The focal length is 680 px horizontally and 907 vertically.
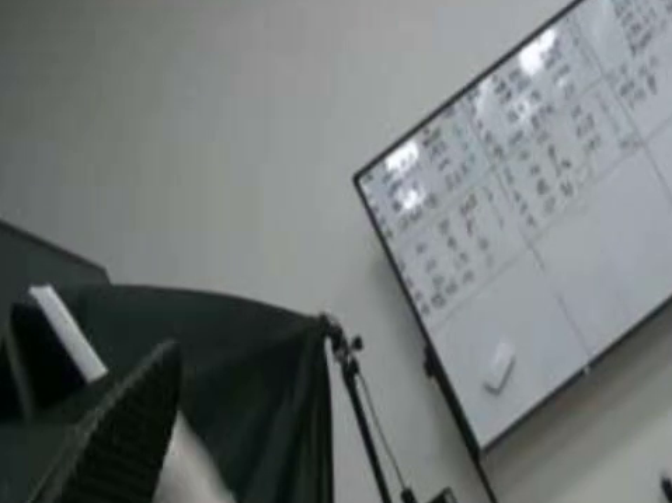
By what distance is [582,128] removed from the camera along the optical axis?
2.408m

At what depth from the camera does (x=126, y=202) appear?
9.332 ft

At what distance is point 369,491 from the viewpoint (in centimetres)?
259.9

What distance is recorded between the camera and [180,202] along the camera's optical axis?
281.1cm

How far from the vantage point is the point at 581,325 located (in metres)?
2.333

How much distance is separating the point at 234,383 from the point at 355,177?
1.341 meters

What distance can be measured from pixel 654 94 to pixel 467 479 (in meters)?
1.258

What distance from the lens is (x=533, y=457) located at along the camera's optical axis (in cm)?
265.6

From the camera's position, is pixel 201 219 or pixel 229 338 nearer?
pixel 229 338

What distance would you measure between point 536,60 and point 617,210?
0.499 meters

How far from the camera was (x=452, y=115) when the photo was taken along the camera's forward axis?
248.3cm

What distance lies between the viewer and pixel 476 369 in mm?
2370

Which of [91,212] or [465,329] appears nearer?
[465,329]

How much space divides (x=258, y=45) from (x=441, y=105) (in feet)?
2.603

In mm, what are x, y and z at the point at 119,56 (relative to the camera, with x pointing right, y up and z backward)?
(-857, 580, -2914)

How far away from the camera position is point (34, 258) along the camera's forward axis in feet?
4.249

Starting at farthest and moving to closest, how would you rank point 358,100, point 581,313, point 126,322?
point 358,100 → point 581,313 → point 126,322

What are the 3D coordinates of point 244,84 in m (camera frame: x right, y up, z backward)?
(-0.349, 0.489, -2.823)

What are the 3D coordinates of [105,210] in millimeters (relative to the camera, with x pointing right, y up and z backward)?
(-906, 113, -2854)

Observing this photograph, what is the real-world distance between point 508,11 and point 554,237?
74.3 centimetres

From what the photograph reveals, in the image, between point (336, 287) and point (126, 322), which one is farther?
point (336, 287)

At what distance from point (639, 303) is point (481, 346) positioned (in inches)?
22.24

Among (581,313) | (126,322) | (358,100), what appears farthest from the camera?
(358,100)
